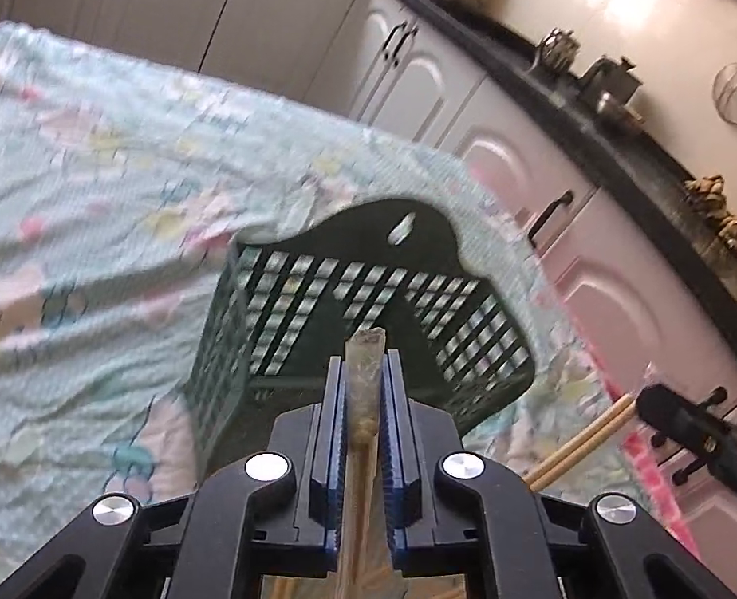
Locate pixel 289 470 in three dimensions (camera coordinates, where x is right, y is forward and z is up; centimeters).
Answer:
(-1.3, 7.8, -2.9)

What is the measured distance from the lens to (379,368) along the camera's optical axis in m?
0.117

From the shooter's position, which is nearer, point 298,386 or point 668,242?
point 298,386

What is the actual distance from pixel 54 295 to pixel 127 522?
269 mm

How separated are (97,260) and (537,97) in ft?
2.444

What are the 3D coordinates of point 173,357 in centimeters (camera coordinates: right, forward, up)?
(-12.5, 29.9, -3.9)

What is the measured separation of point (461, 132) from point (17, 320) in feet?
2.981

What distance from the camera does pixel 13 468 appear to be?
7.72 inches

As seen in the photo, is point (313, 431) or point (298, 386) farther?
point (298, 386)

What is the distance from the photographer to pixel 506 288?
0.558 m

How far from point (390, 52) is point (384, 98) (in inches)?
5.63

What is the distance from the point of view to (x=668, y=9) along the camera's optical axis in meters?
1.025

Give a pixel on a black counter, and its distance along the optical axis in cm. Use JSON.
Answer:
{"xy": [636, 132], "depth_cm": 96.1}

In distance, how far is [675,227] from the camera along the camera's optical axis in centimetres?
54.7

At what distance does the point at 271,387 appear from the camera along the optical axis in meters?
0.195

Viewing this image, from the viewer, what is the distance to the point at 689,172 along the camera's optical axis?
1.020 meters

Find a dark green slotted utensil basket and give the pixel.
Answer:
(357, 308)

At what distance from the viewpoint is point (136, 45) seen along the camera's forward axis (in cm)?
134.0

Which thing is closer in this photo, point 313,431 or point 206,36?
point 313,431
